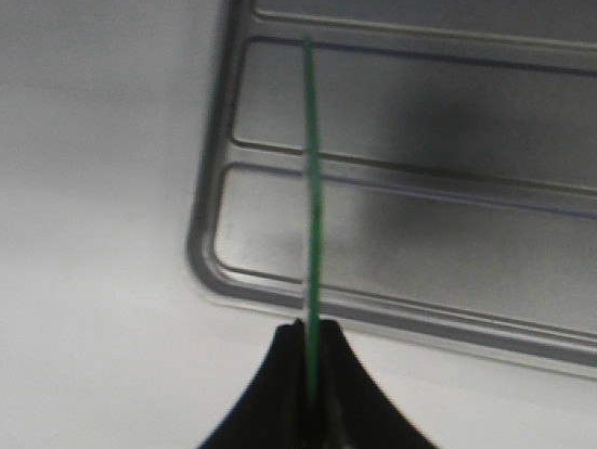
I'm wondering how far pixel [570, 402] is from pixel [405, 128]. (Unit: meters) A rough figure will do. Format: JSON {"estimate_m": 0.09}
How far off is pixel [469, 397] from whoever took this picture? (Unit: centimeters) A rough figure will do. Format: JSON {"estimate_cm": 16}
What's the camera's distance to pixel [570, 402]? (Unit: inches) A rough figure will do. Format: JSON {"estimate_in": 6}
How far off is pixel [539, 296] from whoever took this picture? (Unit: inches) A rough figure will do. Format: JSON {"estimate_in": 6}
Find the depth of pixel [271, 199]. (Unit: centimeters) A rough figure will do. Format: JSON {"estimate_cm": 17}
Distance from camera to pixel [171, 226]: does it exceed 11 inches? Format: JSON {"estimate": false}
